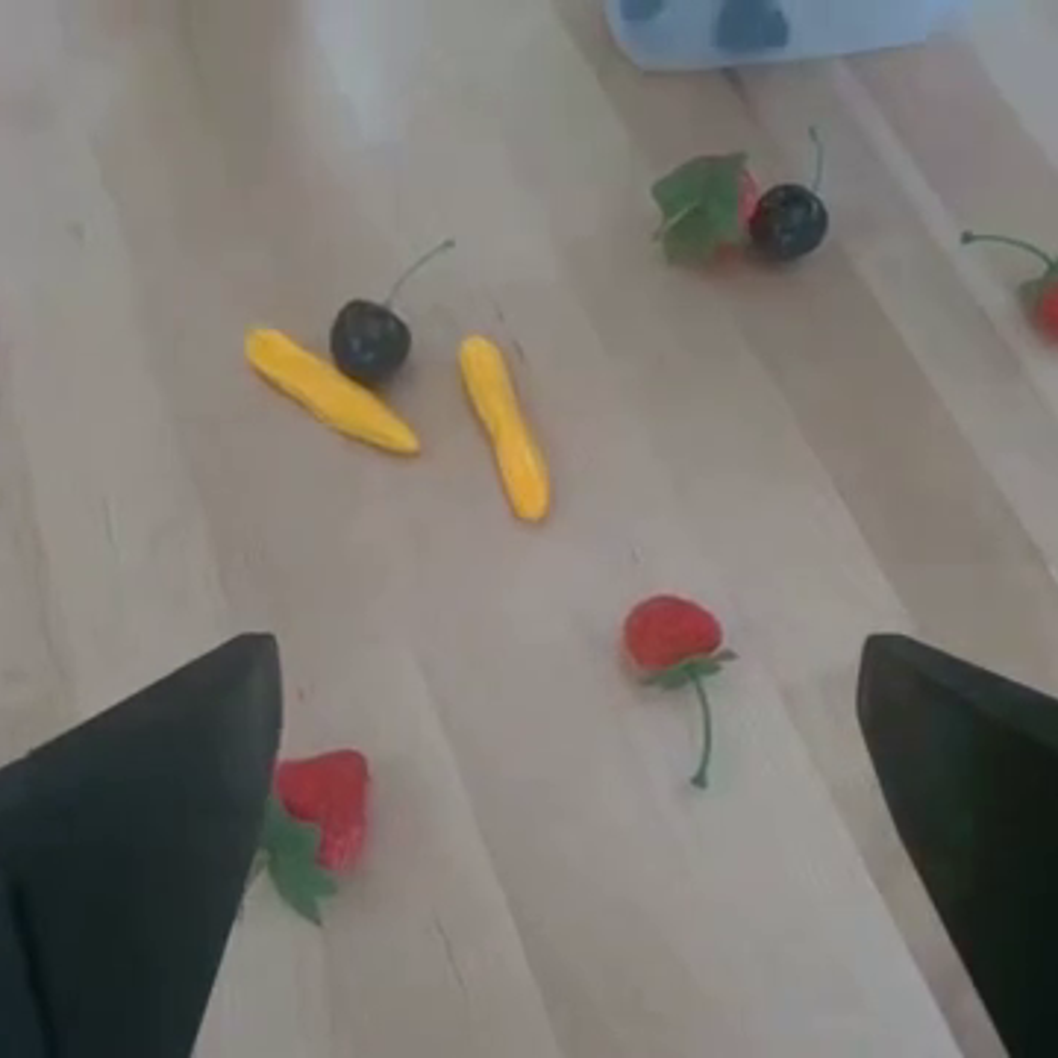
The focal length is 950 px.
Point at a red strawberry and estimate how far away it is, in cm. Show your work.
Location: (321, 783)
Endpoints: (318, 757), (343, 872)
Size in pixels = √((343 − 318)² + (872 − 757)²) = 118 px
Physical size ≈ 2.9 cm
Depth = focal length × physical size ÷ size in pixels = 950 × 2.9 ÷ 118 = 23.3 cm
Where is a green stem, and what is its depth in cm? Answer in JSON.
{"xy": [448, 245], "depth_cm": 33.6}
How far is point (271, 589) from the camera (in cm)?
28.6
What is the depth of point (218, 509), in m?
0.296
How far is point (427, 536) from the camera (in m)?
0.293
